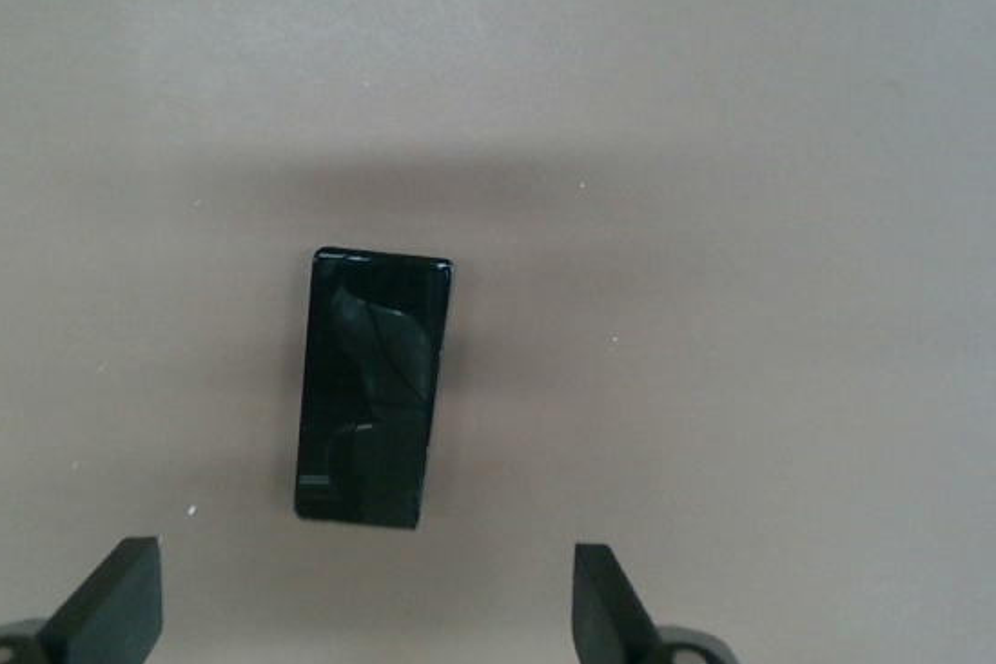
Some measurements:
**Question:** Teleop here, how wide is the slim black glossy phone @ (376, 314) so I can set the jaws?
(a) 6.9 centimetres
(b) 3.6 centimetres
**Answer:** a

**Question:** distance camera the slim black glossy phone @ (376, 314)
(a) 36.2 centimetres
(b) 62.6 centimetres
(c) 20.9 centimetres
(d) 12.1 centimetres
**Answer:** a

